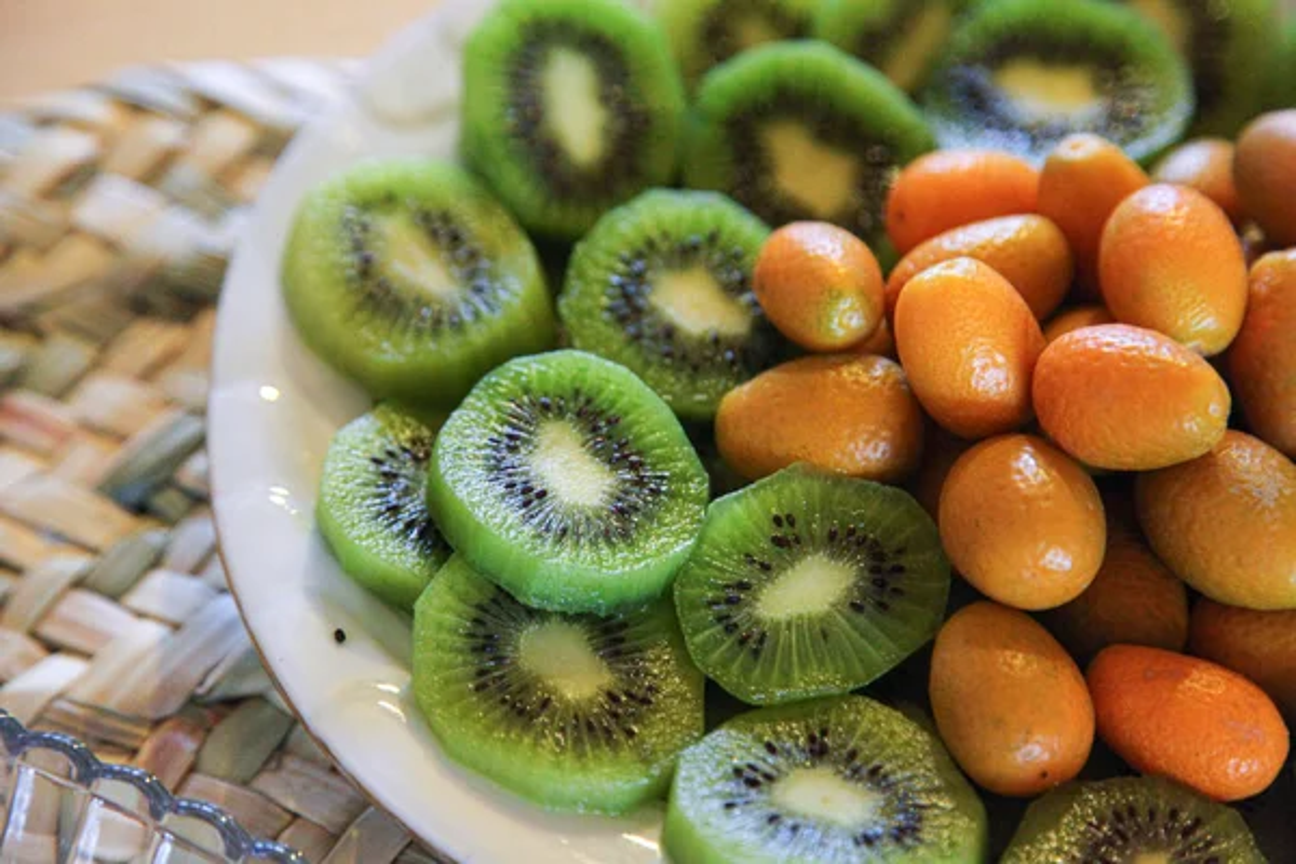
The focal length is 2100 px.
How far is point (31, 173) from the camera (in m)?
0.422
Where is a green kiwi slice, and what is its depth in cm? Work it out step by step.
Location: (554, 694)
Opposite edges: (415, 638), (685, 746)
Apparent size = sqrt((685 - 415)**2 + (746 - 638)**2) = 291 px
True size ~ 4.4 cm
Distance from the camera = focal length * true size / apparent size = 2100 * 4.4 / 291 = 31.8 cm
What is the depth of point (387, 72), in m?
0.403
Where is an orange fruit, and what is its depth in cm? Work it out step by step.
Location: (824, 420)
Opposite edges: (716, 422), (921, 415)
Apparent size = sqrt((921 - 716)**2 + (422 - 415)**2) = 205 px
True size ~ 3.3 cm
Distance from the camera = focal length * true size / apparent size = 2100 * 3.3 / 205 = 33.8 cm
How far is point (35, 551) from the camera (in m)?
0.379
